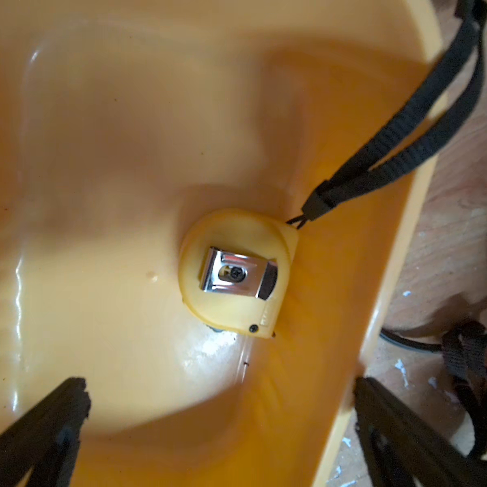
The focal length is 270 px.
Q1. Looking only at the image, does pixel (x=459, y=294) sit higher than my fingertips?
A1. Yes.

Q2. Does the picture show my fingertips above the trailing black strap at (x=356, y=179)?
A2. No.

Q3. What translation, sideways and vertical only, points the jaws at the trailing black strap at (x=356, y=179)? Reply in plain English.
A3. Move the gripper 48 mm right and 63 mm up.

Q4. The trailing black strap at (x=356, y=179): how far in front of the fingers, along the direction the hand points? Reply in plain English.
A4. Something like 28 mm.

